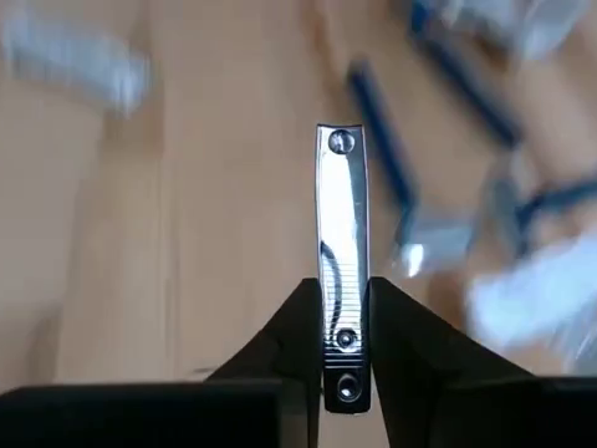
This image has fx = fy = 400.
**depth from camera for point <320, 373>**
8 cm

**If I'm looking through this camera, how far away is the silver nail clipper at <341, 237>?**
10 cm

**Tell me how much more distant point <423, 228> is than point <362, 407>.**
8 cm

**Compute the depth of point <565, 86> in camera coordinates.**
23 cm

**How far is point <219, 331> from me, looking through this camera?**
16 cm

**How far away does point <139, 90> sit from the point where this was shot?**
21 cm

